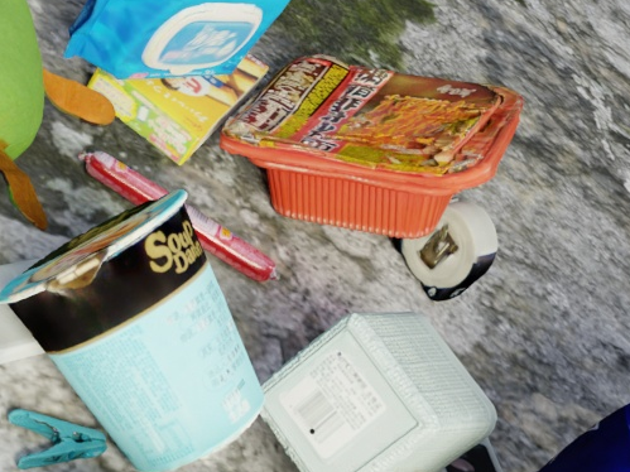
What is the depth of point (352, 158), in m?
0.781
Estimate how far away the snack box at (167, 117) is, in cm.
84.2
